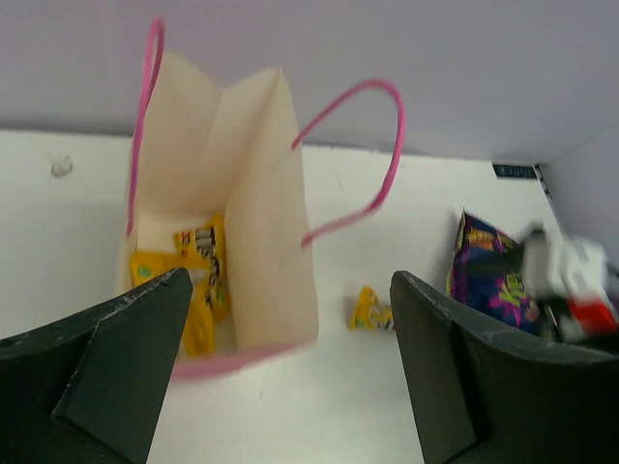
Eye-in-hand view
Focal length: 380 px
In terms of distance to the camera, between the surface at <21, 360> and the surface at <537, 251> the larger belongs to the surface at <537, 251>.
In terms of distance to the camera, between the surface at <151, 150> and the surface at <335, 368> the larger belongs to the surface at <335, 368>.
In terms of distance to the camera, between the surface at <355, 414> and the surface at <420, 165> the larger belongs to the surface at <420, 165>.
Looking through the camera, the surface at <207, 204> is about 460 millimeters away.
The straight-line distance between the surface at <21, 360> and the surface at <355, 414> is 467 millimeters.
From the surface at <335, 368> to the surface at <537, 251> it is 290 millimeters.
